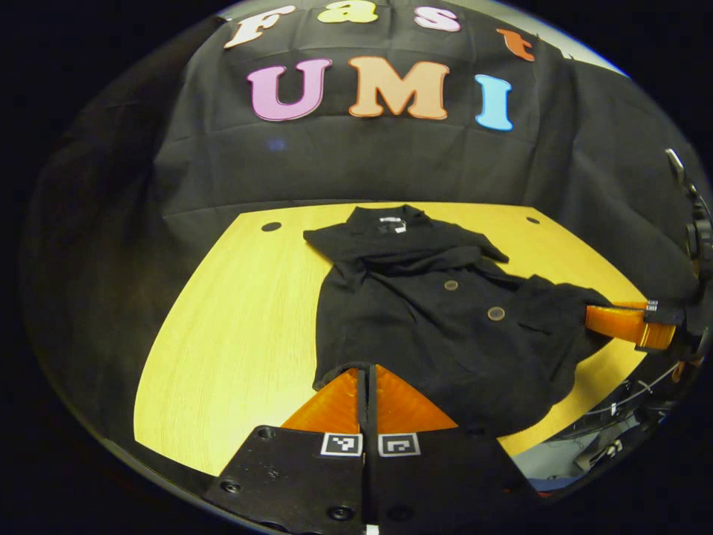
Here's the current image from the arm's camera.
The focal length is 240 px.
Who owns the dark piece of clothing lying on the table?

The photo doesn't show who owns it, so I can't tell.

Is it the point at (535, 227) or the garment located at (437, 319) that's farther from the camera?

The point at (535, 227)

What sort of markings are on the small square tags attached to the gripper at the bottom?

They have blocky black-and-white patterns that look like printed marker codes.

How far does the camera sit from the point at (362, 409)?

3.6 inches

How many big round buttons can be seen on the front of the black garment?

Two round buttons are visible on the front of the garment.

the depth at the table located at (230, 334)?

10.4 inches

